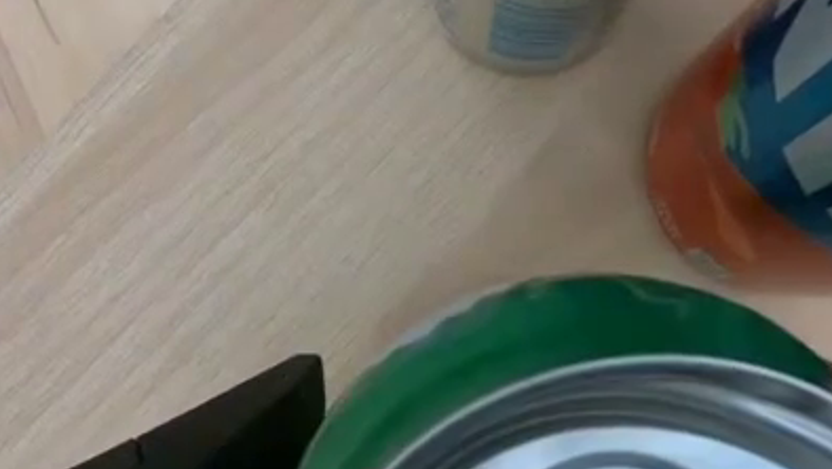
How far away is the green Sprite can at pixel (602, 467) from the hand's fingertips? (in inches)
Roughly 1.9 in
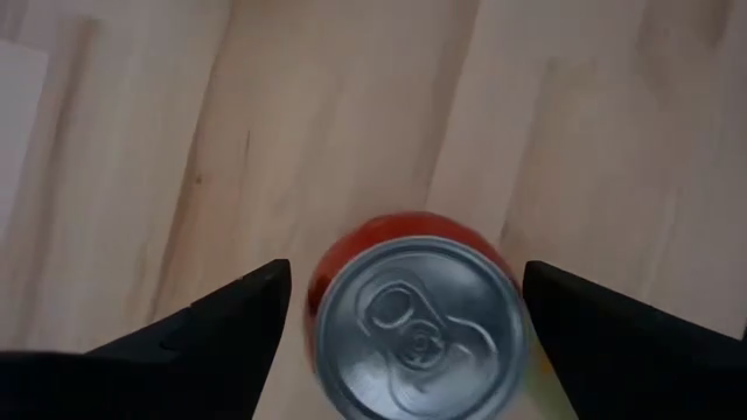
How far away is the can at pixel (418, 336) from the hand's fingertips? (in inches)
Roughly 0.7 in
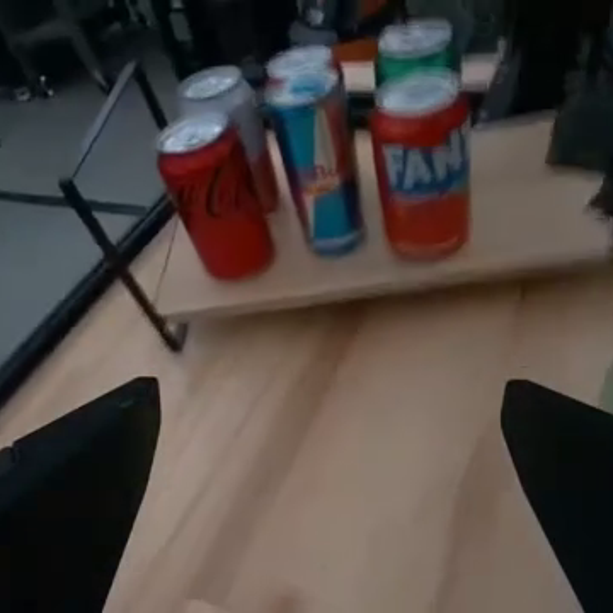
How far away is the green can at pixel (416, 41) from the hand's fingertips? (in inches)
Roughly 15.0 in
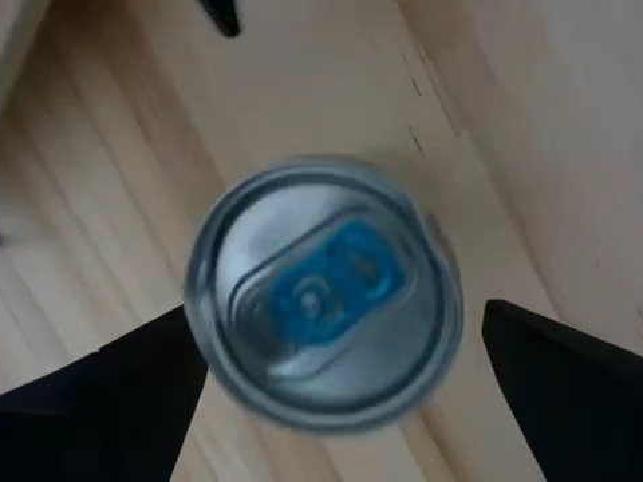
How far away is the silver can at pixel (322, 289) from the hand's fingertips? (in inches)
Roughly 1.3 in
